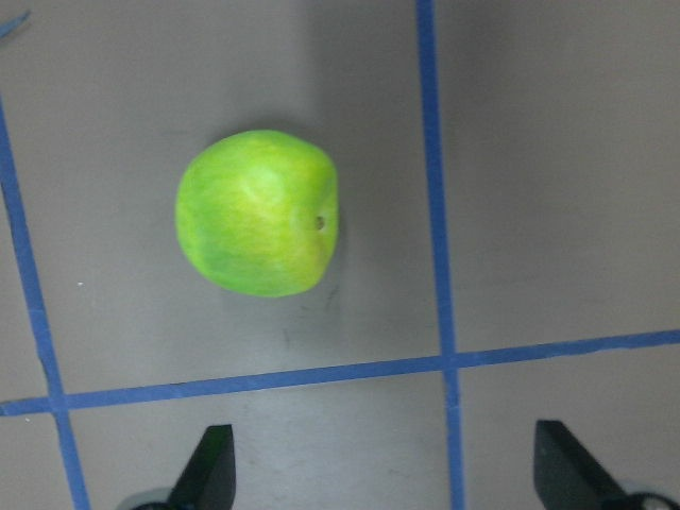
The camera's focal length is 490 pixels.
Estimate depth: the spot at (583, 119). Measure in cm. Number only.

28.8

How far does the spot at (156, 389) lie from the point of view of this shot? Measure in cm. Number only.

30.0

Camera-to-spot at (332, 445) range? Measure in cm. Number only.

31.7

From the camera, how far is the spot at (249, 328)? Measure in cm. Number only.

29.7

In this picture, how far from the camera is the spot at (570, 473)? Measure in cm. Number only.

12.2

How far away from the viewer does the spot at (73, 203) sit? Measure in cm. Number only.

27.5

